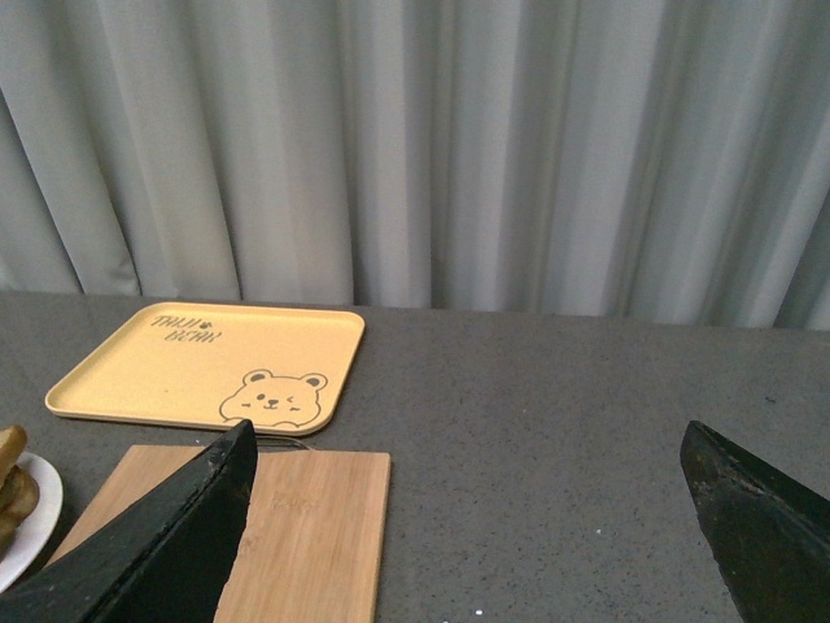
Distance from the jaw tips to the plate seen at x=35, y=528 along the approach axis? 18.3 cm
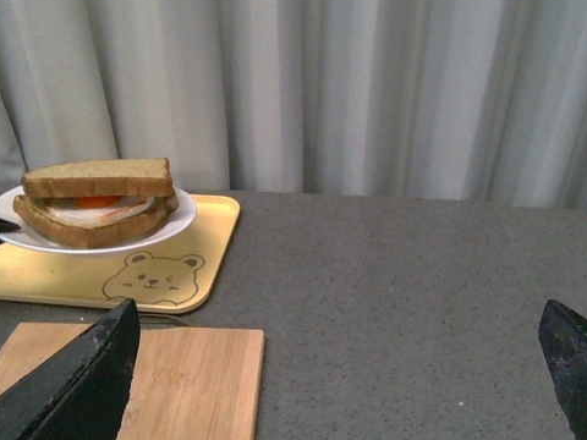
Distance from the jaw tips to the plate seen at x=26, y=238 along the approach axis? 29.7 cm
